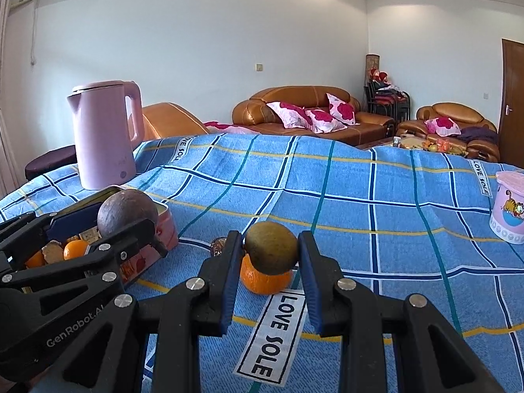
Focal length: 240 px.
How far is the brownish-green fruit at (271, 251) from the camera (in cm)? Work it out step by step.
Actual size: about 2.6 cm
Edge pixels: (271, 221), (271, 275)
Size in pixels = 275 - 221 = 54 px
Distance from the camera = focal length * actual size / size in pixels = 240 * 2.6 / 54 = 11.6 cm
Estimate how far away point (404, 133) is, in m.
2.812
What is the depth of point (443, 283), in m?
0.175
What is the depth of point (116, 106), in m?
0.396
